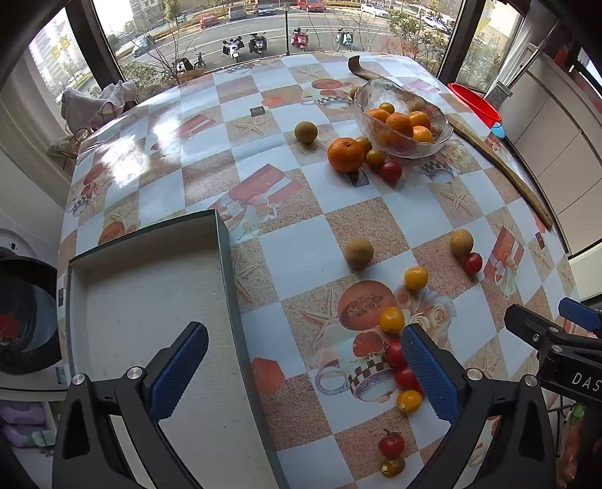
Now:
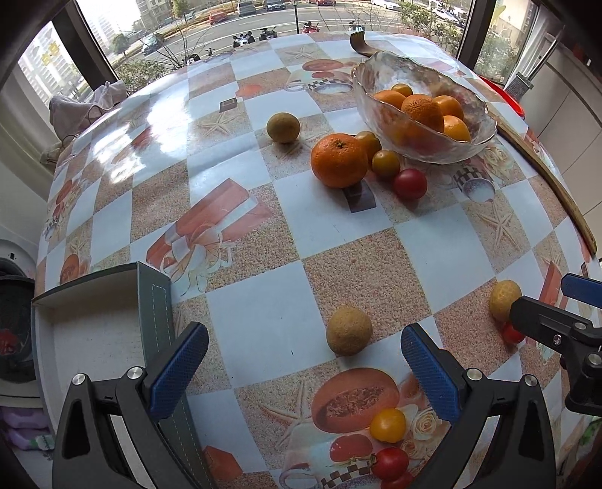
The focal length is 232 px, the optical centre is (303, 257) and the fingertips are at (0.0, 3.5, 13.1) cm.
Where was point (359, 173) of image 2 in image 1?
[359, 163]
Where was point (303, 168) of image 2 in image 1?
[321, 159]
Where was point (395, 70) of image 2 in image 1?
[383, 92]
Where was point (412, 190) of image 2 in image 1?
[393, 174]
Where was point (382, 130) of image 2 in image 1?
[373, 136]
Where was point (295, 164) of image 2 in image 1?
[315, 156]
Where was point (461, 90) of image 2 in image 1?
[430, 106]
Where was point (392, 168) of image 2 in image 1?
[379, 161]
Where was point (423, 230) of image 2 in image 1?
[401, 199]
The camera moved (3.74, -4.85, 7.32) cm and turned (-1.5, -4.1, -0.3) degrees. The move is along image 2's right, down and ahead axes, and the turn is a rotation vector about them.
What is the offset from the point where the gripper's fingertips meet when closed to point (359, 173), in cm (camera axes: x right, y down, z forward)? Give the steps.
In image 1: (359, 163)
Lens distortion: too large to triangulate
Estimated depth ≈ 14.1 cm
Right of the camera ≈ 3.6 cm
Down from the camera ≈ -5.4 cm
From the fingertips = (right, down, depth) - fingertips = (3.6, -5.4, 14.1) - (0.0, 3.5, 13.1) = (3.6, -8.9, 1.0) cm
Between the fingers? no
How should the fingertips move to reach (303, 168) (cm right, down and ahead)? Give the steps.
In image 1: (321, 159)
Lens distortion: small
Corrected for the turn = (321, 159) rotated by (1.5, 4.1, 0.3) degrees = (339, 151)
Disparity in x = 339 - 303 = 36 px
Pixels from centre = 339 - 303 = 36 px
Depth = (focal length · move right - pixels from centre · move ahead) / disparity = (232 · 3.74 - 36 · 7.32) / 36 = (867.68 - 263.52) / 36 = 604.16 / 36 = 16.8 cm
Right of the camera ≈ 0.0 cm
Down from the camera ≈ -6.8 cm
From the fingertips = (right, down, depth) - fingertips = (0.0, -6.8, 16.8) - (0.0, 3.5, 13.1) = (0.0, -10.3, 3.7) cm
Between the fingers? no
